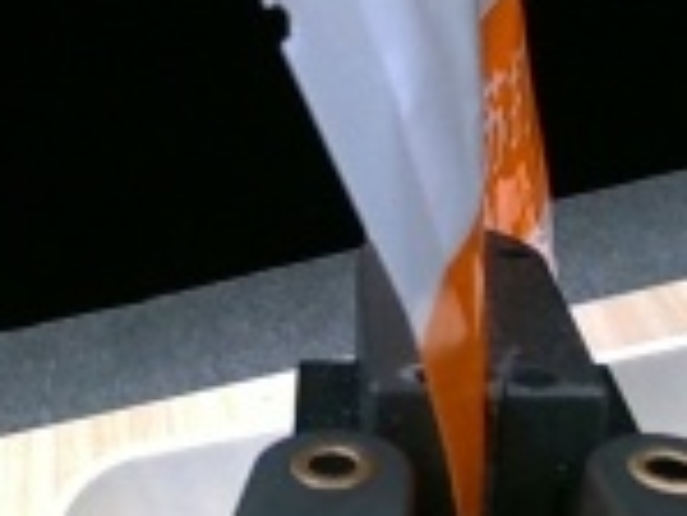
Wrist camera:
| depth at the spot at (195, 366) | 128.8 cm |
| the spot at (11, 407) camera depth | 128.0 cm |
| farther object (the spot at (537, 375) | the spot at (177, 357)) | The spot at (177, 357) |
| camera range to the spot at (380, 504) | 6.8 cm |
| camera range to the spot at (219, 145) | 107.6 cm |
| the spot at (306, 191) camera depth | 114.2 cm |
